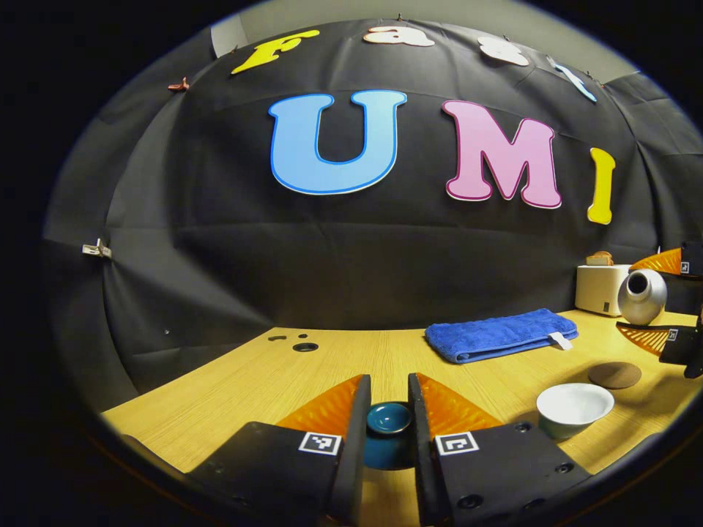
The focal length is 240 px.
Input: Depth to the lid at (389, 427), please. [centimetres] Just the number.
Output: 8.9
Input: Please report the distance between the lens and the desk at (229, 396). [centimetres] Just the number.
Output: 23.0
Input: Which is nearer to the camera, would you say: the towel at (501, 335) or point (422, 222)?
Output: towel at (501, 335)
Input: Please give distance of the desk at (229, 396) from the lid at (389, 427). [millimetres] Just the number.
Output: 252
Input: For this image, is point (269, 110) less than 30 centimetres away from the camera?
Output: No.
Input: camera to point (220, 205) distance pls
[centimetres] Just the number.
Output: 49.5
